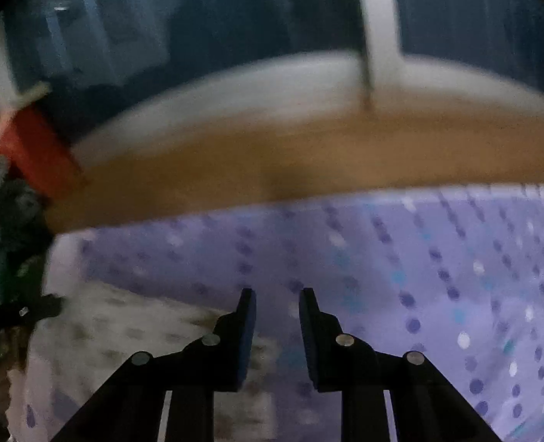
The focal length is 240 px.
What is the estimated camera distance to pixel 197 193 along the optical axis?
10.70 inches

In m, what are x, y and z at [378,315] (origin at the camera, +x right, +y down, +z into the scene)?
(0.080, 0.070, 0.155)

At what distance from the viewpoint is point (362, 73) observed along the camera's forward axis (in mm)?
275

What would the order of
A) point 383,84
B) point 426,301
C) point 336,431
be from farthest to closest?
point 383,84 > point 426,301 > point 336,431

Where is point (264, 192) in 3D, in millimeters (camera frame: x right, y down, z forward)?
(-9, -32, 265)

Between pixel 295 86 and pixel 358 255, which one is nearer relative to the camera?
pixel 358 255

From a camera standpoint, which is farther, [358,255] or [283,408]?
[358,255]

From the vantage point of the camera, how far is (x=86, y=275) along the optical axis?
244mm

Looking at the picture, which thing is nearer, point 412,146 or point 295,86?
point 412,146

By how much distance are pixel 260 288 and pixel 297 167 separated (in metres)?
0.133

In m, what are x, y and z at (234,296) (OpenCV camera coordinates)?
(-0.031, 0.063, 0.191)

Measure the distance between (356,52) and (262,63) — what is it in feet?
0.438

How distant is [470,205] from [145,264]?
1.218 ft

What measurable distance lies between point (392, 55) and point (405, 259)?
10.58 inches

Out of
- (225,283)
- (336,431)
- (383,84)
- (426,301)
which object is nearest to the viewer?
(336,431)

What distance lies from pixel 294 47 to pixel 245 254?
282 mm

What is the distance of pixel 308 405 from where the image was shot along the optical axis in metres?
0.123

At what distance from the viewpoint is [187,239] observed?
24.5 centimetres

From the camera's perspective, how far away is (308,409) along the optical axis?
0.121 m

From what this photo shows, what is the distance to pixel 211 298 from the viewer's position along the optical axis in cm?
19.4

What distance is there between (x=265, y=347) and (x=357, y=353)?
0.103 metres

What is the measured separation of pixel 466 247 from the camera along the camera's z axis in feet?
0.549

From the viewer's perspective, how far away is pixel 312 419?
4.51 inches
